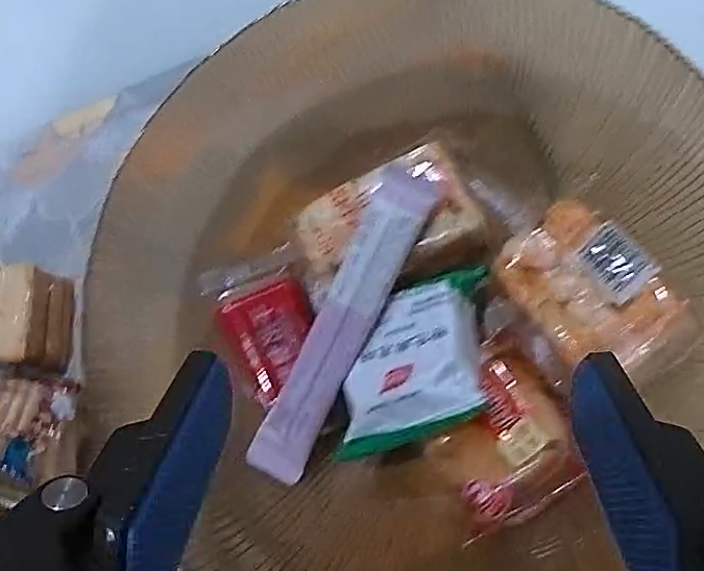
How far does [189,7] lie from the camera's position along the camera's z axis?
391 millimetres

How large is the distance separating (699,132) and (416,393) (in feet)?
0.463

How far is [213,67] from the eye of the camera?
0.874 ft

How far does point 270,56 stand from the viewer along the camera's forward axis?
0.898 feet

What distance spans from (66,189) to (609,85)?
31.2cm

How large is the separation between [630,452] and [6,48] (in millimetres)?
528

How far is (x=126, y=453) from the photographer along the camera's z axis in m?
0.092

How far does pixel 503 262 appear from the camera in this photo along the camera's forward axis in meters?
0.250

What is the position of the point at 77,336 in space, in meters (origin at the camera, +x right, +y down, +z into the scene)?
(-0.154, 0.032, 0.339)

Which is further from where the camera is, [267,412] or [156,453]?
[267,412]

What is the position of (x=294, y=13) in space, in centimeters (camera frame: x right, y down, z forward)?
(-2.6, -11.7, 26.1)

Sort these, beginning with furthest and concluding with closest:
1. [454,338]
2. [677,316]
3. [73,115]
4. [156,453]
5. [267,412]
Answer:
[73,115] > [267,412] > [454,338] > [677,316] > [156,453]

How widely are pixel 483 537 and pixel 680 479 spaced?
0.572 feet

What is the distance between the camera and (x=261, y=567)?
0.751ft

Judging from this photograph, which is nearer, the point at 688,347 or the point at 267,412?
the point at 688,347

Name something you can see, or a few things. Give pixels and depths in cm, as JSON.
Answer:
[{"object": "ribbed gold plate", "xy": [688, 129], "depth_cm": 20.9}]

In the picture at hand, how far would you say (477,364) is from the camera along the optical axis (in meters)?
0.235

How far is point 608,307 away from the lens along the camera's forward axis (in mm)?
216
